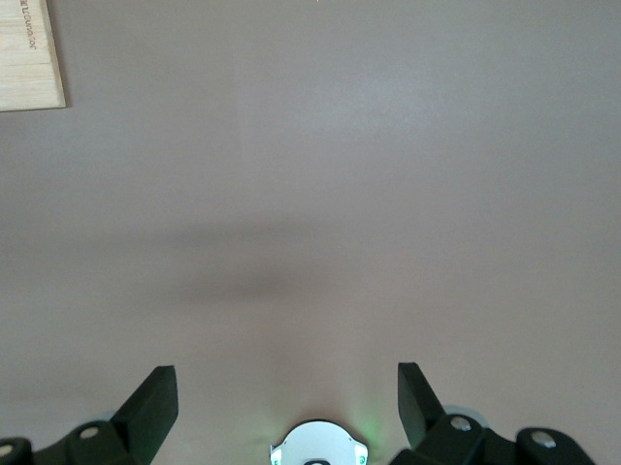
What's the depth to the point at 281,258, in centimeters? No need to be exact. 65 cm
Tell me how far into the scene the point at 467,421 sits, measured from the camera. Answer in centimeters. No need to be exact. 10 cm
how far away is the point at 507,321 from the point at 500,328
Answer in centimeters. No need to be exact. 2 cm
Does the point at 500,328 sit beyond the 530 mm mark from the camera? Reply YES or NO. YES
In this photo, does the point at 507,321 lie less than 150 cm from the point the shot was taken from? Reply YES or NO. YES
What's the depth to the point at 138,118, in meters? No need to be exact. 0.61 m
